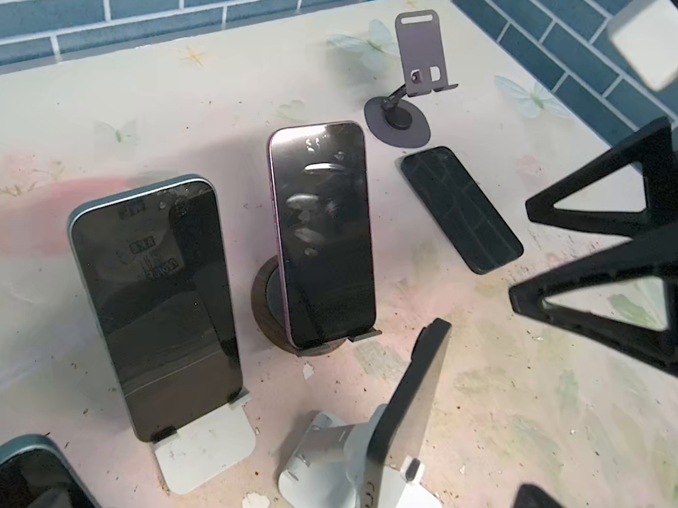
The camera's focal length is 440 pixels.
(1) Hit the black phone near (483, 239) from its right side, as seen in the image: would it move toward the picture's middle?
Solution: yes
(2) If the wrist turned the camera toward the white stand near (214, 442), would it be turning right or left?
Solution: left
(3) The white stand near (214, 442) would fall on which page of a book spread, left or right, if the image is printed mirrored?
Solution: right
